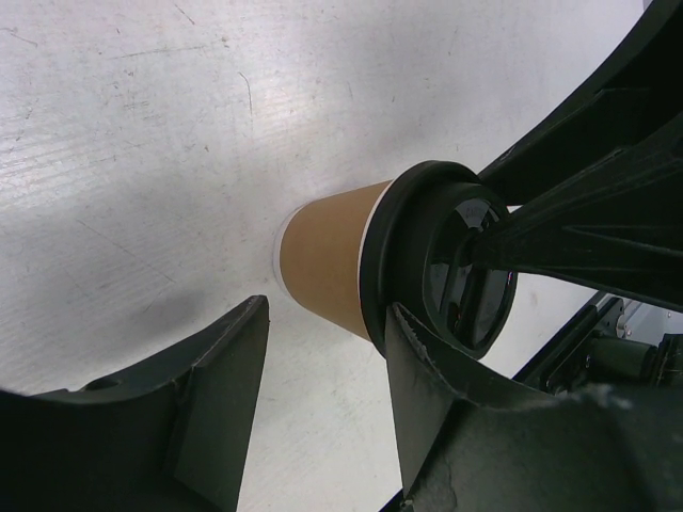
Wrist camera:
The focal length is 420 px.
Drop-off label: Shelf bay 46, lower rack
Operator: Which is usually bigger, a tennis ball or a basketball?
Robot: A basketball is bigger than a tennis ball.
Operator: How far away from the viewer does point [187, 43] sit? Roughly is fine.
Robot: About 195 millimeters.
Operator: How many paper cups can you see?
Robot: Just one.
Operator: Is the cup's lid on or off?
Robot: The lid is on the cup.
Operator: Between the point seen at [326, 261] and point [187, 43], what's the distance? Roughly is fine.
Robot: About 123 millimeters.
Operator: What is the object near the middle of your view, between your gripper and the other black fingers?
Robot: It is a brown paper cup with a black lid.
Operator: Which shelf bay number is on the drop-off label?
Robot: The label says shelf bay 46.
